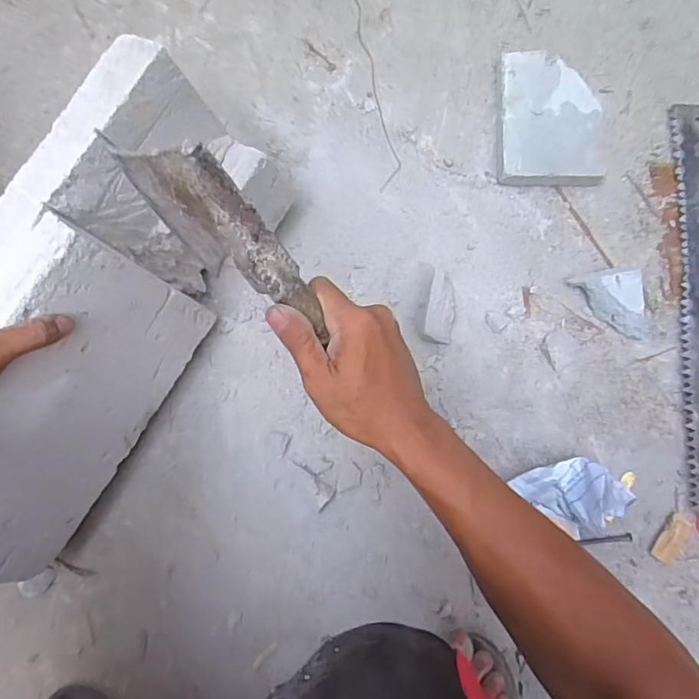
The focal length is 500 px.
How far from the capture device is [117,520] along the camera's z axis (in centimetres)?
56.5

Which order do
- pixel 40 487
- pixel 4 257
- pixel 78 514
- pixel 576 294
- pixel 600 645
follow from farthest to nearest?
1. pixel 576 294
2. pixel 78 514
3. pixel 40 487
4. pixel 4 257
5. pixel 600 645

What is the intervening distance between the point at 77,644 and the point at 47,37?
2.358ft

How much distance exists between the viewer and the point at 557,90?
586 millimetres

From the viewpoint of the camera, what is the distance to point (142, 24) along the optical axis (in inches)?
24.66

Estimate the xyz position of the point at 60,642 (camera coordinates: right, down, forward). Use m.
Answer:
(-0.316, 0.321, 0.549)

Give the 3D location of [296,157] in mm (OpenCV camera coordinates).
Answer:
(-64, -234, 612)

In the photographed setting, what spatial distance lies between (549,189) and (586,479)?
335 millimetres

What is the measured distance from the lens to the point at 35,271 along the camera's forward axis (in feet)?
1.231

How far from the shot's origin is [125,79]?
408mm

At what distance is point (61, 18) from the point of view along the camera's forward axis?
0.627 m

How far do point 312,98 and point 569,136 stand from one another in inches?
12.23

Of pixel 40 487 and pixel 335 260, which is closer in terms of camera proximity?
pixel 40 487

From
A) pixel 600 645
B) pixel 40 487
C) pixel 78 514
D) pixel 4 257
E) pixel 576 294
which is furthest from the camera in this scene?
pixel 576 294

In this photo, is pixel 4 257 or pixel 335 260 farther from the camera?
pixel 335 260

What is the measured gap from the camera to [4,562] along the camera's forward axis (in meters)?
0.473

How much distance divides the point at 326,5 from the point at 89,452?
0.599 metres

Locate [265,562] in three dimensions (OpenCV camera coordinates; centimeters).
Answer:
(-9.3, 23.7, 55.8)

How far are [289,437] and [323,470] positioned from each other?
0.177 ft

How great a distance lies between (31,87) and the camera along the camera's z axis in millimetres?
610

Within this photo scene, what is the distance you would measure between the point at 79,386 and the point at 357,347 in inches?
10.64

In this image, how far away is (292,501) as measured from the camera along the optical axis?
22.33 inches

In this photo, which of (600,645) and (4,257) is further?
(4,257)
